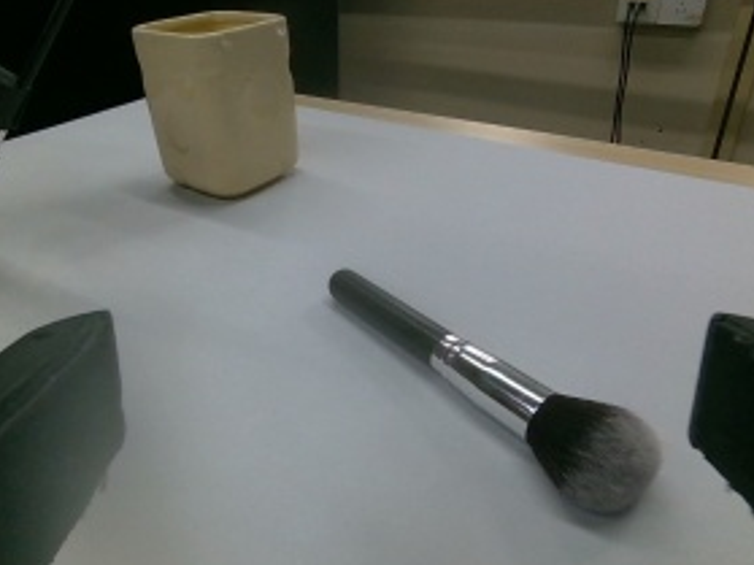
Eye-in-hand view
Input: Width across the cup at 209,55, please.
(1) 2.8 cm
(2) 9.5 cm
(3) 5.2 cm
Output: 2
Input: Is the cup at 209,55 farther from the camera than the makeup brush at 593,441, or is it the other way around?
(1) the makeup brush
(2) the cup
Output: 2
